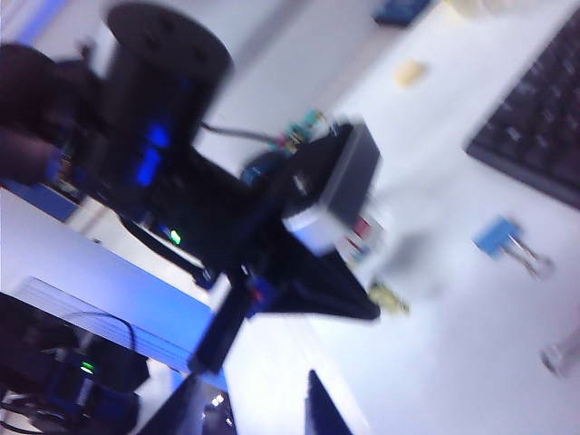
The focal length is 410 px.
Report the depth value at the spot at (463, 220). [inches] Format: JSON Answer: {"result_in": 12.4}
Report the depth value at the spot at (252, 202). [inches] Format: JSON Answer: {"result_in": 9.2}
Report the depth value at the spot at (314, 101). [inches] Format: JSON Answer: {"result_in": 30.0}
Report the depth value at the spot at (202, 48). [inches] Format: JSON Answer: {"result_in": 8.0}
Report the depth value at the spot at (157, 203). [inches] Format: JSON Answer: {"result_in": 9.1}
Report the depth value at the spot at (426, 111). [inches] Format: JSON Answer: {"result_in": 16.8}
